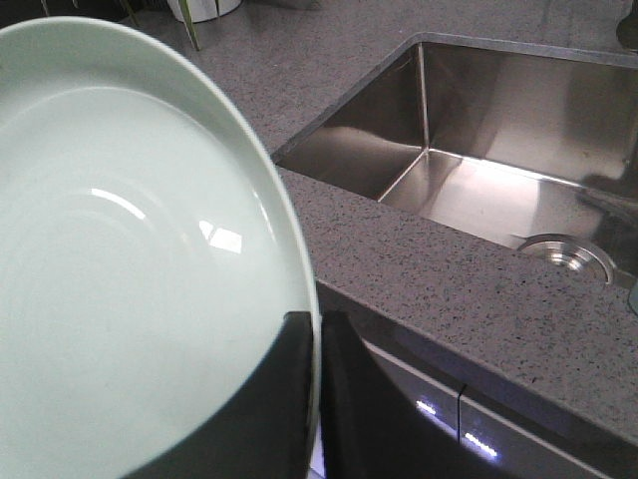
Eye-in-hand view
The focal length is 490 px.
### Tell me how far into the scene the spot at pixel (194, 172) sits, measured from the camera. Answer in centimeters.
15.2 cm.

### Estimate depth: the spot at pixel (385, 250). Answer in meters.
0.438 m.

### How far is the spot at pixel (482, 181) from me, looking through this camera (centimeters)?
78.8 cm.

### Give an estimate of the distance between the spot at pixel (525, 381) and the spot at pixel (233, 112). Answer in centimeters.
29.1 cm.

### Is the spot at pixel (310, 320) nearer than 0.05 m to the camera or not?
No.

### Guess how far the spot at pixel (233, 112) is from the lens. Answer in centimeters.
13.0 cm.

